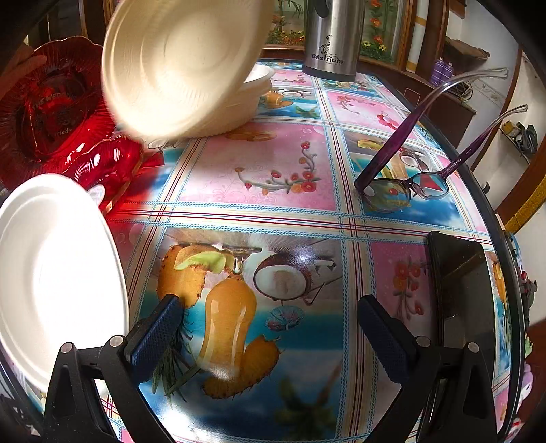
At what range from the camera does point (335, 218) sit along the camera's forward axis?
14.6 centimetres

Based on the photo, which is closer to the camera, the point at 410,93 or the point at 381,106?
the point at 381,106

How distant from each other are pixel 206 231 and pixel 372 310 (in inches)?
4.48

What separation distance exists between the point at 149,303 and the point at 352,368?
0.13m

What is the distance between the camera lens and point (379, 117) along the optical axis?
25.0 cm

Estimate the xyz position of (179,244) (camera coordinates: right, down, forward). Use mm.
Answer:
(-62, 6, 135)

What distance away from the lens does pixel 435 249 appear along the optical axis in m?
0.12

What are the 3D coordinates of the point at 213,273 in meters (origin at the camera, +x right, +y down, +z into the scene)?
(-0.035, 0.023, 0.124)

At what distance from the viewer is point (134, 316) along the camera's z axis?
0.11 meters

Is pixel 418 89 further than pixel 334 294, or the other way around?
pixel 418 89

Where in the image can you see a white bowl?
(55, 273)

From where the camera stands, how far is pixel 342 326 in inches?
4.18

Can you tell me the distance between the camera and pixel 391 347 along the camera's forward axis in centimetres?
6.6

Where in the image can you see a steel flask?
[331,37]

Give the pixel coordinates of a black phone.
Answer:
(464, 290)

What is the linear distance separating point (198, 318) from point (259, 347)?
0.04 m

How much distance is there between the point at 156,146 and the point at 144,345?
0.22m

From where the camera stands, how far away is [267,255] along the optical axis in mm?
131

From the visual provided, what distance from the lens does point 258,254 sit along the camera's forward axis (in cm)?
13.1

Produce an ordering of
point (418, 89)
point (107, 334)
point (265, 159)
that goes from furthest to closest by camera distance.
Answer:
1. point (418, 89)
2. point (265, 159)
3. point (107, 334)

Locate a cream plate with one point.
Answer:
[177, 65]
